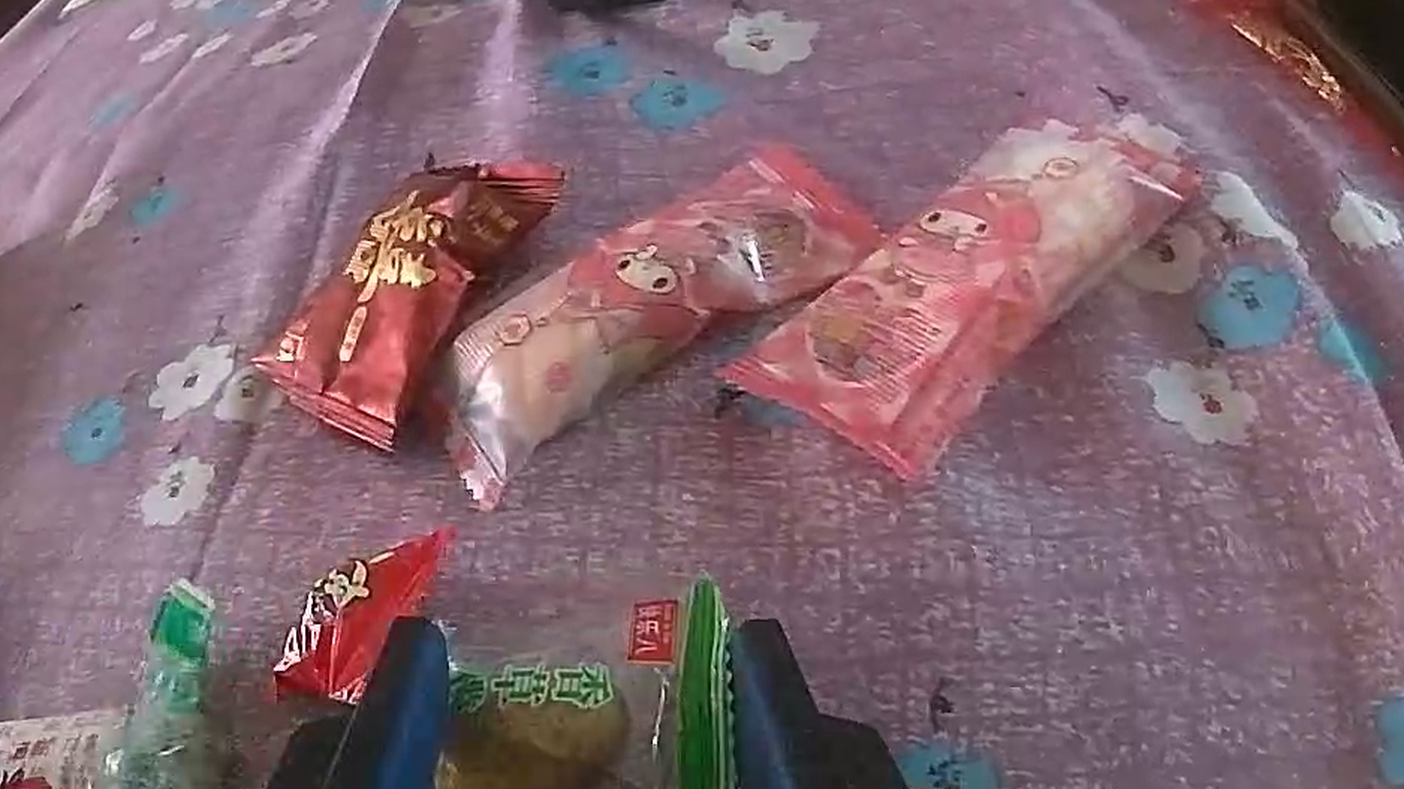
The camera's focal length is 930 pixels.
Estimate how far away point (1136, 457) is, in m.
0.131
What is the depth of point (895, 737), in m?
0.118
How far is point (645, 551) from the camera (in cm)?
14.9
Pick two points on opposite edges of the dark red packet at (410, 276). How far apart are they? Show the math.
Actual size ~ 6.5 cm
Edges: (315, 420), (485, 164)
Size in the image = sqrt((485 - 315)**2 + (420 - 164)**2) = 307 px
